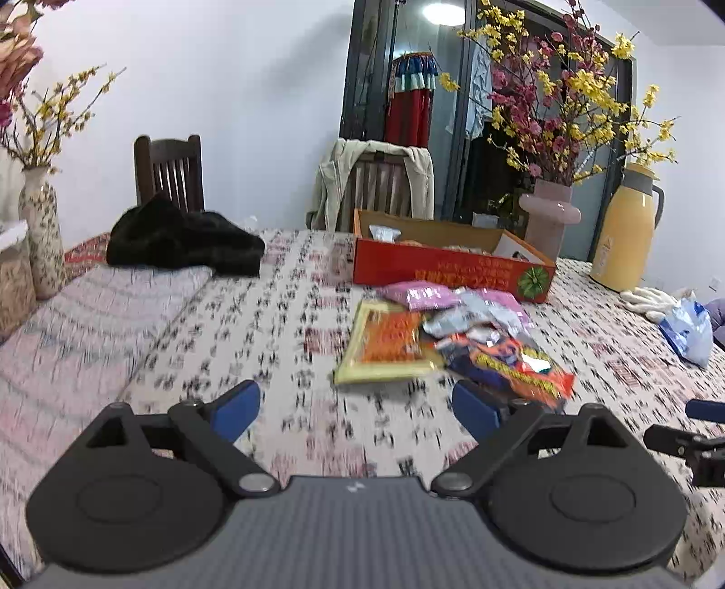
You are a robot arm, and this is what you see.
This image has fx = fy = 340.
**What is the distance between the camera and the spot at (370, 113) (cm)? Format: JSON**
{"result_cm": 180.6}

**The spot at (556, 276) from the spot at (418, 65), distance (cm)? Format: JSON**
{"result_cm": 117.2}

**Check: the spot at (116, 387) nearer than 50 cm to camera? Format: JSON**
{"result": true}

